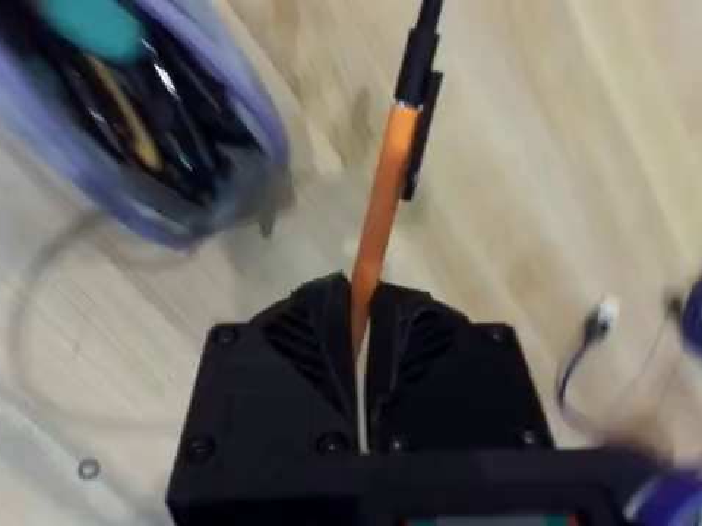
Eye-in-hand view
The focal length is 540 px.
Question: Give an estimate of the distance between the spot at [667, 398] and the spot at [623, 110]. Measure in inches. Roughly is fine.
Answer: ~10 in

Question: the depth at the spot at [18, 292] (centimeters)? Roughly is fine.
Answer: ~28 cm

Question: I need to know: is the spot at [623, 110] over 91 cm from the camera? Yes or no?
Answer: no

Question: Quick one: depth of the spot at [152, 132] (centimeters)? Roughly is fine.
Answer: ~26 cm

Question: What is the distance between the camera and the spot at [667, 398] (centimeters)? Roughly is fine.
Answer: ~44 cm

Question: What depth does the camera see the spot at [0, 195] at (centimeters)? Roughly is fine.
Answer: ~27 cm

